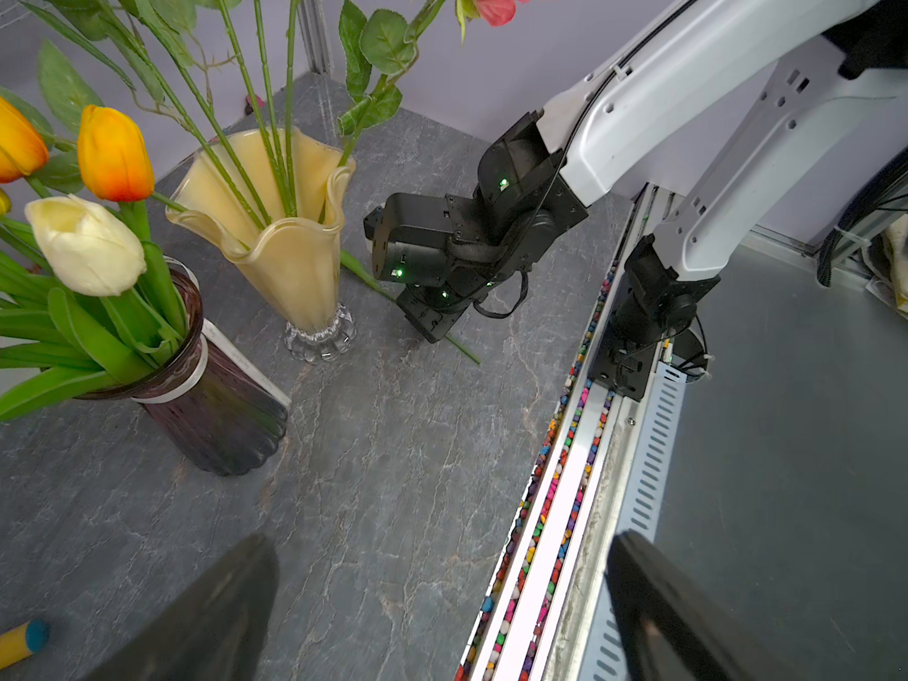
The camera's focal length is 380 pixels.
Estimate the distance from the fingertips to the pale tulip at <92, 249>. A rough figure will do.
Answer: Approximately 0.18 m.
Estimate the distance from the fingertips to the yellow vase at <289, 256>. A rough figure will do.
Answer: Approximately 0.27 m.
